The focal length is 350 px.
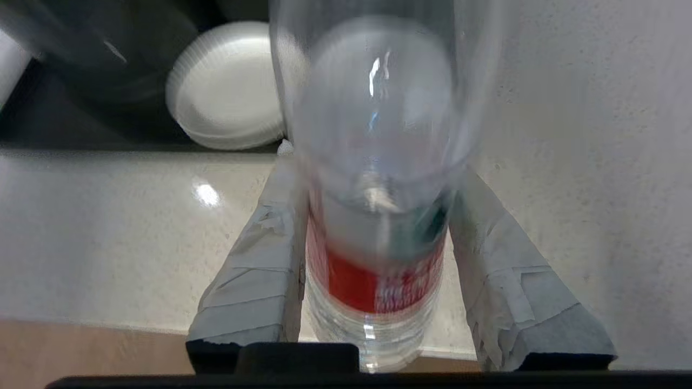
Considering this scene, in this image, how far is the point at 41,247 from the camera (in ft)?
0.720

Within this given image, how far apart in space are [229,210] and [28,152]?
16.2cm

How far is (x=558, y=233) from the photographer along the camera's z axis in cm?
18.6

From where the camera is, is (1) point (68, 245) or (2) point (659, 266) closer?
(2) point (659, 266)

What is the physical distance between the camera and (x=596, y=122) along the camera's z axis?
7.96 inches

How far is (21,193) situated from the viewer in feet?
0.768

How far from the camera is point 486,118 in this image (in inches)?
8.38

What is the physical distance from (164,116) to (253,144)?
2.73 inches

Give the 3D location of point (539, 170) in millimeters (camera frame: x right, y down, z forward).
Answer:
(108, -15, 197)

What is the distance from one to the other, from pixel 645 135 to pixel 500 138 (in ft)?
0.258

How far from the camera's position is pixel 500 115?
21.1cm

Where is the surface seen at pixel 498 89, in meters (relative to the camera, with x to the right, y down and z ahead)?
(0.093, -0.067, 0.216)

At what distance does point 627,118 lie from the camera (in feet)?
0.659

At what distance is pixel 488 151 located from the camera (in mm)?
205

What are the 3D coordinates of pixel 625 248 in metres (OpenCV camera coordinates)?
(0.143, 0.026, 0.179)

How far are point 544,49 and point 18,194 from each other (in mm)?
360

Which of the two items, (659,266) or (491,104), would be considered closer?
(659,266)

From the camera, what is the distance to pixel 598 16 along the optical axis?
0.224 meters

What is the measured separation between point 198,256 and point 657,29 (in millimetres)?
312

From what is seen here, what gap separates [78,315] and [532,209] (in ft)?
0.874
